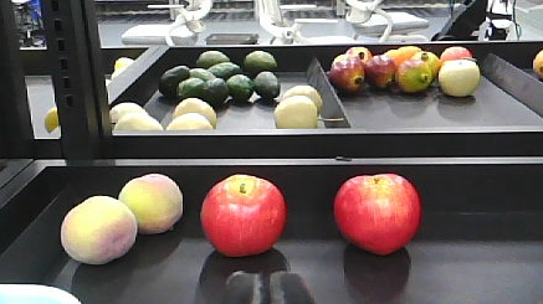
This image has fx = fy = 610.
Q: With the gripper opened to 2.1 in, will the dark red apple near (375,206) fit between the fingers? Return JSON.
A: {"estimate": false}
